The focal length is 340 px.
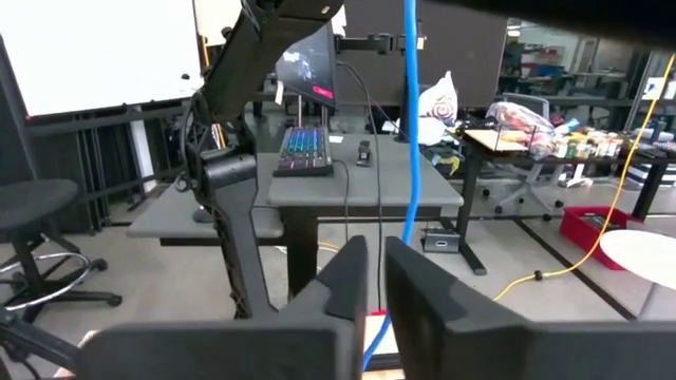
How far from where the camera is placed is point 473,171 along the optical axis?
2242 millimetres

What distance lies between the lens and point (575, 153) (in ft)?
6.26

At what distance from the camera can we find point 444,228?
2.57 m

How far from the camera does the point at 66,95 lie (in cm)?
203.5

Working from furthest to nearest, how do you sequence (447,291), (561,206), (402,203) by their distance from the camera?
(561,206) → (402,203) → (447,291)

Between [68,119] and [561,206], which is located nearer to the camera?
[68,119]

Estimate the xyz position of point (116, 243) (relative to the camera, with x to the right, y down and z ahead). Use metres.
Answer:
(-1.576, 0.362, 2.338)

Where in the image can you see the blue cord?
(411,127)

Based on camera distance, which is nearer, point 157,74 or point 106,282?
point 106,282

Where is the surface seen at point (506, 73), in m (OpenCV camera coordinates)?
(1.635, -1.188, 3.419)

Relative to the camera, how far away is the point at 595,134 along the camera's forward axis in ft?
6.48

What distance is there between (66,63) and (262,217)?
6.716 feet

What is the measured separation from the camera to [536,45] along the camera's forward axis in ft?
10.97

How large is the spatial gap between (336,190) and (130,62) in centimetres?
223.2

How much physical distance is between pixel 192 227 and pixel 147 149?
8.094 ft

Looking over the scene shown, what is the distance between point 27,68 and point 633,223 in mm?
4050

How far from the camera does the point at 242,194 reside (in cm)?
44.1

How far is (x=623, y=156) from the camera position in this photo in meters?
1.95
